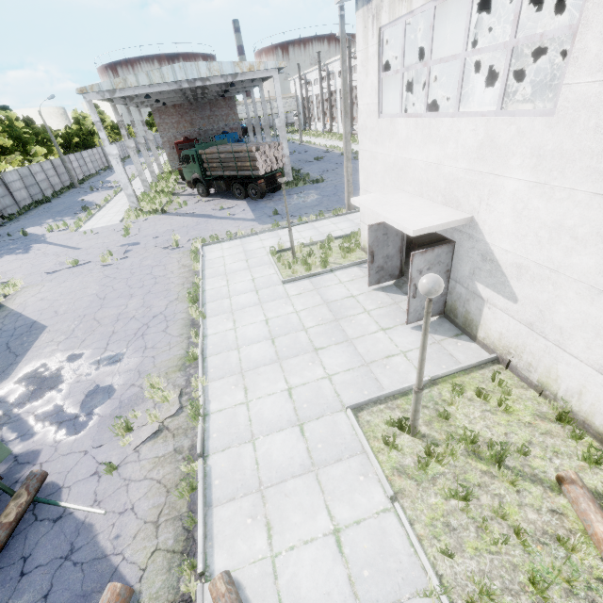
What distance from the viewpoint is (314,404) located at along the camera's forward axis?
668cm

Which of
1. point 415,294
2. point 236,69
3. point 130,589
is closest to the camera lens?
point 130,589

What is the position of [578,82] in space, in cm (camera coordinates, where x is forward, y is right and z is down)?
(422, 388, -307)

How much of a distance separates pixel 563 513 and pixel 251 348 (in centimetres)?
696

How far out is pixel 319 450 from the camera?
578cm

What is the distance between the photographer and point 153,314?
35.4 ft

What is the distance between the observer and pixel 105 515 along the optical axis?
5.30 m

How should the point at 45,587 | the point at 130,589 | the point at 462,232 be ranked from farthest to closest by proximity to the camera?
the point at 462,232
the point at 45,587
the point at 130,589

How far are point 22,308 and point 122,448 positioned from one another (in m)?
10.4

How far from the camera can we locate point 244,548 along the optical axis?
183 inches

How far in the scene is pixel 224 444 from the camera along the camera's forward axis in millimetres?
6156

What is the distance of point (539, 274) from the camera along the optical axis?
5.51 m

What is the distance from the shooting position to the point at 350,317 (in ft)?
30.1

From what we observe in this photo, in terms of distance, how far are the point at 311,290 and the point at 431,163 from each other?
17.4ft

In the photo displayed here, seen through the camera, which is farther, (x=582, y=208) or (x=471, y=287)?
(x=471, y=287)

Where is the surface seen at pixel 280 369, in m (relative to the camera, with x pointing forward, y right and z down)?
(7.70, -0.54, 1.75)

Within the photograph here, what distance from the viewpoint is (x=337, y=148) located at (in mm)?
38719

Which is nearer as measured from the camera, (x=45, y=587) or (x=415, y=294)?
(x=45, y=587)

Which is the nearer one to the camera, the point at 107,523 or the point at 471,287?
the point at 107,523

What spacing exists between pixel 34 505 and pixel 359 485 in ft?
19.7

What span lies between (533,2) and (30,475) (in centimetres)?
1860

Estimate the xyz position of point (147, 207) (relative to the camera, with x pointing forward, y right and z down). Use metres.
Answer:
(25.19, -12.87, -7.83)

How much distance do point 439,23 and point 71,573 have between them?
15.9 meters
